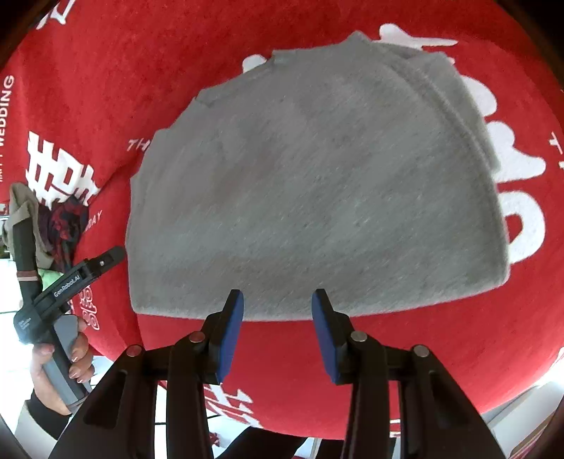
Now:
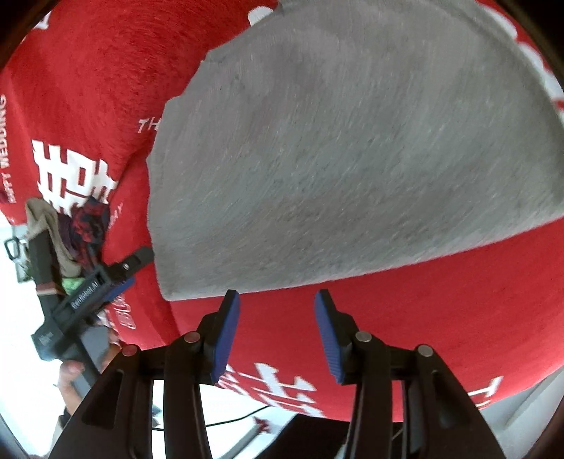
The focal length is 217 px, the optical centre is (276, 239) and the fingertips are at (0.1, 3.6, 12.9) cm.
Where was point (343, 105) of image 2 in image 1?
[290, 192]
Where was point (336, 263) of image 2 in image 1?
[267, 310]
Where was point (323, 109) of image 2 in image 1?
[275, 192]
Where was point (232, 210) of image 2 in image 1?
[197, 254]
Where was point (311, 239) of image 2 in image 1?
[252, 289]
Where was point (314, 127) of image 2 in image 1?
[266, 206]
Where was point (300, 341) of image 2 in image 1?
[242, 361]
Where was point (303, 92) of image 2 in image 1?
[264, 172]
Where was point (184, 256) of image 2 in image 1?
[155, 279]
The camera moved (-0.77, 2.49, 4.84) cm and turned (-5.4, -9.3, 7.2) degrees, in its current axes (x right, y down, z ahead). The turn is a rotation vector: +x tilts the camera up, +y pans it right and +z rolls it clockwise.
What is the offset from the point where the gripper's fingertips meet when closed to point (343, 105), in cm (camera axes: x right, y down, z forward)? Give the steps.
Match in image 1: (290, 192)
Lens distortion: too large to triangulate
Estimated depth ≈ 10.9 cm
Right of the camera ≈ 4.1 cm
Down from the camera ≈ -8.2 cm
Offset = (right, down, depth) - fingertips = (4.1, -8.2, 10.9) - (0.1, 3.6, 12.9) = (4.0, -11.8, -2.0) cm
Between the fingers? no
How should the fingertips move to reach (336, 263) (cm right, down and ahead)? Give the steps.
Match in image 1: (267, 310)
Lens distortion: too large to triangulate
Estimated depth ≈ 11.8 cm
Right of the camera = (x - centre x) * depth / focal length = (336 - 276) * 11.8 / 217 = 3.3 cm
Down from the camera = (y - centre y) * depth / focal length = (263 - 239) * 11.8 / 217 = 1.3 cm
Offset = (right, down, depth) - fingertips = (3.3, 1.3, 11.8) - (0.1, 3.6, 12.9) = (3.2, -2.3, -1.1) cm
Between the fingers? no
